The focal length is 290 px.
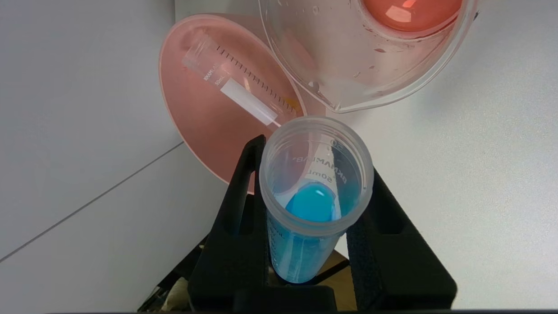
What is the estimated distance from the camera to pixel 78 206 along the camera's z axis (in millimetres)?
332

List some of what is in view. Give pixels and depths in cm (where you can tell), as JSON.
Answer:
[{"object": "pink bowl", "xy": [205, 130], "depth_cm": 28.7}, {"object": "container", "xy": [367, 54], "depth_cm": 16.6}, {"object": "faint orange trace", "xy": [291, 103]}]

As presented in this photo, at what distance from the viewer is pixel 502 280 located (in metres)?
0.259

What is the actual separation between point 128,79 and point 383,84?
0.268m

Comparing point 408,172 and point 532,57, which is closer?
point 532,57

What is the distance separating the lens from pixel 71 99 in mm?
257

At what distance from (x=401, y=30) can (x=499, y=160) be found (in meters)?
0.116

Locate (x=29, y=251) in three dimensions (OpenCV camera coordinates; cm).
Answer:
(-26.7, 10.1, 30.8)

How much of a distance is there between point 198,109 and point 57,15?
0.126 m

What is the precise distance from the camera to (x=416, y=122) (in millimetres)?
227

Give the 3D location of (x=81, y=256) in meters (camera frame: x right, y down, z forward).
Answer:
(-0.261, 0.132, 0.382)

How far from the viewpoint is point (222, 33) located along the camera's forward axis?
0.222 m

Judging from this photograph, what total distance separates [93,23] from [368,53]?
0.223 m

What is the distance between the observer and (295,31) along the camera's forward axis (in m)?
0.141

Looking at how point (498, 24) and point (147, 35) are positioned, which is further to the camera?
point (147, 35)

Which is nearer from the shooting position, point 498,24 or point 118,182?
point 498,24

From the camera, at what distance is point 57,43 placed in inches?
8.76

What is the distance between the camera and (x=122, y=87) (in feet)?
0.972
